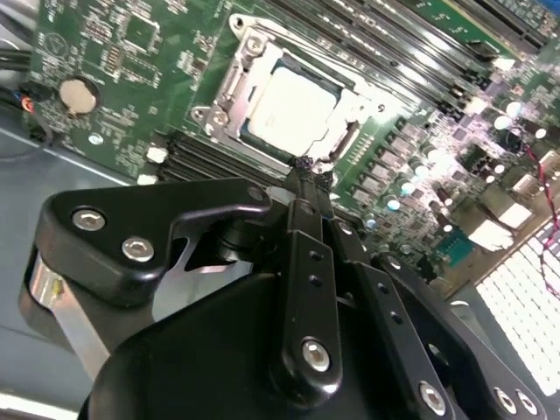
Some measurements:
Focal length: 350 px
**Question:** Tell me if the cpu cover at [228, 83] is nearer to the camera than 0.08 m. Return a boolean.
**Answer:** false

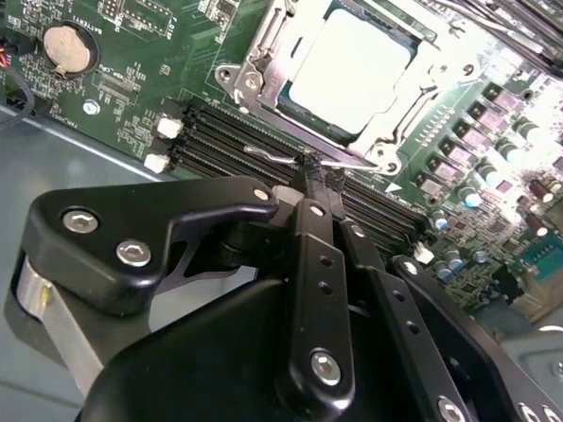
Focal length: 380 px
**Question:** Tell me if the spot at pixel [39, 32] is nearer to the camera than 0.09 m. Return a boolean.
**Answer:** false

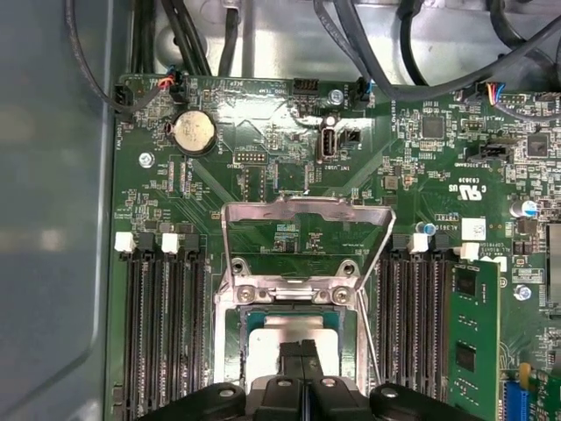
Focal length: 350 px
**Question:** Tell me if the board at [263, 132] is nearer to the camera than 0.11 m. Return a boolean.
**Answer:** false

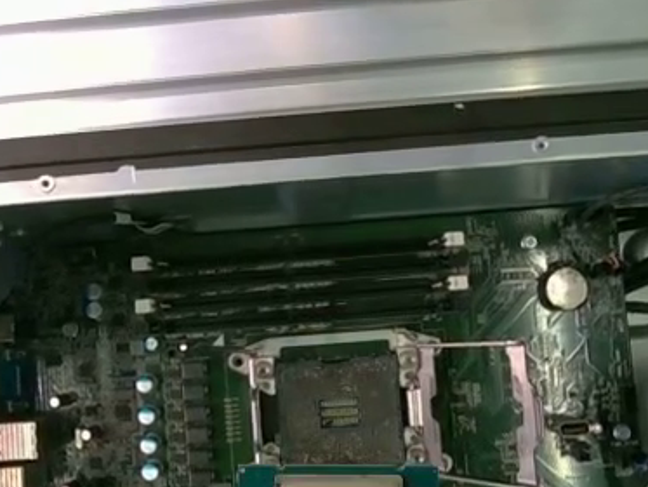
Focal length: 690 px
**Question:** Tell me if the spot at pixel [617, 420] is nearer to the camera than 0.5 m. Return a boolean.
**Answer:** true

